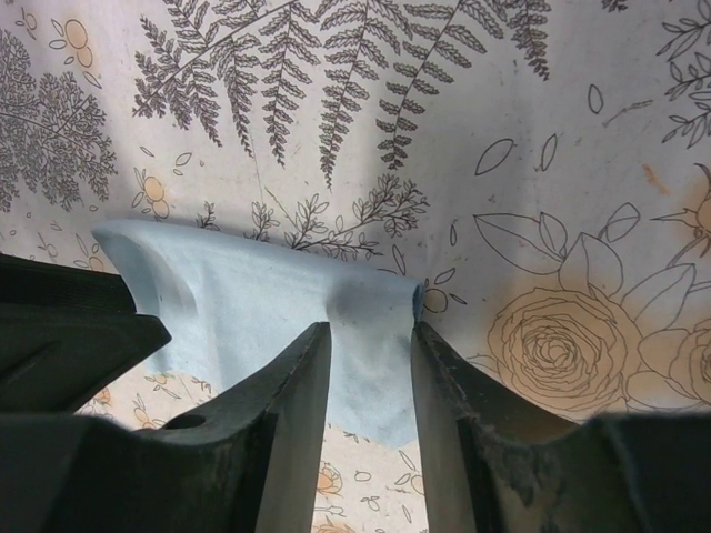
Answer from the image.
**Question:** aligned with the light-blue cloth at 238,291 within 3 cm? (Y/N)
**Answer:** N.

